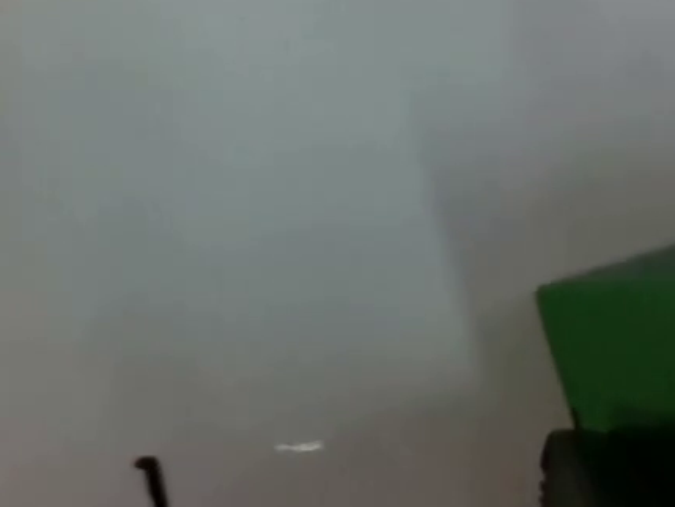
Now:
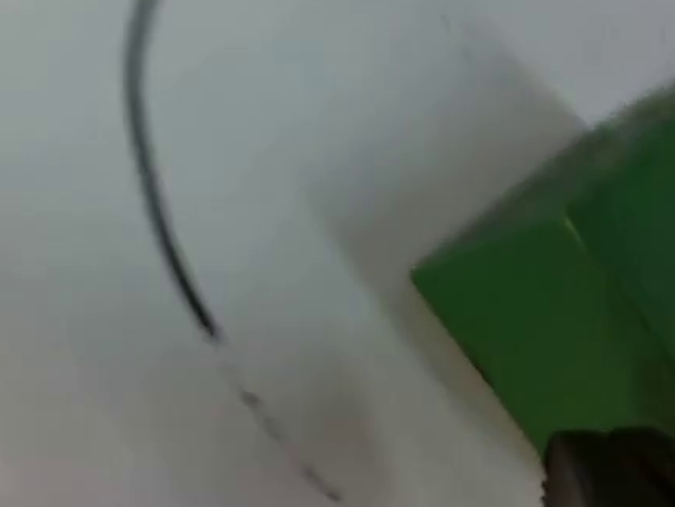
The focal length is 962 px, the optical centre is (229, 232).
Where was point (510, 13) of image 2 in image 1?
out of view
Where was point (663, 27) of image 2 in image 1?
out of view
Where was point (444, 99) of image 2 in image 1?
out of view
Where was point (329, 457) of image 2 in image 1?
out of view
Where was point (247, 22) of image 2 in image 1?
out of view
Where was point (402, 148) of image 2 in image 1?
out of view
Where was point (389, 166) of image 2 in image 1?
out of view
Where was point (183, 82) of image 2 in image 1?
out of view
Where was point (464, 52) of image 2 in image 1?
out of view
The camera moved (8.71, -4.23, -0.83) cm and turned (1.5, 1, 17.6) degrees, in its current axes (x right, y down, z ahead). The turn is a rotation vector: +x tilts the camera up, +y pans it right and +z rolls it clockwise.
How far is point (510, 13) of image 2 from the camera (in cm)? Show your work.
In image 1: out of view, so can't triangulate
Depth by eye: about 19.1 cm
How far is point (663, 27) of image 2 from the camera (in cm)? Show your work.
In image 1: out of view, so can't triangulate
Depth by eye: about 19.8 cm
